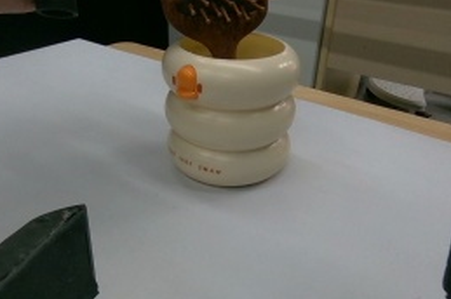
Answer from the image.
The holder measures 9.7 cm across.
